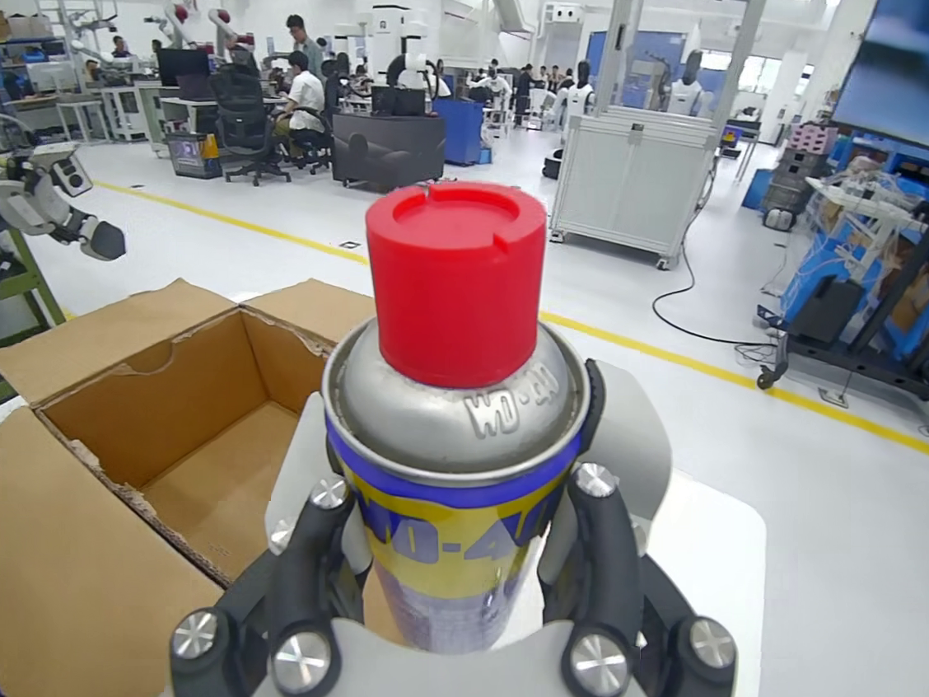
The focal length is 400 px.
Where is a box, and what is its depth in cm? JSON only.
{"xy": [54, 501], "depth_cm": 26.9}
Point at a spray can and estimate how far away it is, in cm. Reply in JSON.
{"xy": [456, 320], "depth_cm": 6.8}
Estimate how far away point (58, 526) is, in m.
0.257
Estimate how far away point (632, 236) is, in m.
2.736
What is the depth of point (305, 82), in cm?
369.7
